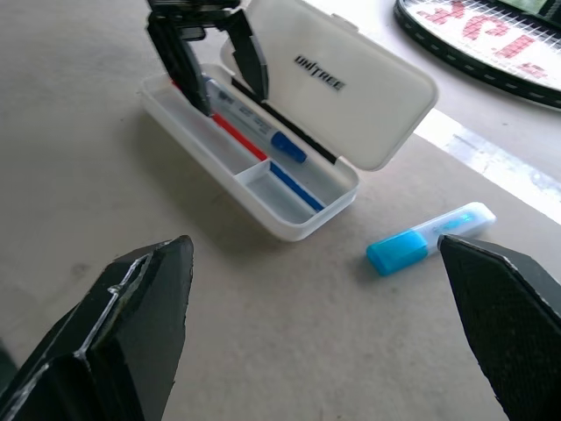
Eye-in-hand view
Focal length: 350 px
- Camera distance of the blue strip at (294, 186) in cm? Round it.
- Around 27 centimeters.
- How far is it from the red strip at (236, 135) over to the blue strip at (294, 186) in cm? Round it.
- Around 7 centimeters.
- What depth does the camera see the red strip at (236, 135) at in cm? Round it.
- Around 29 centimeters.
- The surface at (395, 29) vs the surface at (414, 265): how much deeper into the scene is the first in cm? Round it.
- Around 29 centimeters.
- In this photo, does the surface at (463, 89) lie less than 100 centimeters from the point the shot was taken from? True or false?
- True.
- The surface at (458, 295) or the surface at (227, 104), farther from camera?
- The surface at (227, 104).
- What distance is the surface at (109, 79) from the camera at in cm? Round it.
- Around 31 centimeters.
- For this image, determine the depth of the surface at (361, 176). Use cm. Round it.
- Around 29 centimeters.
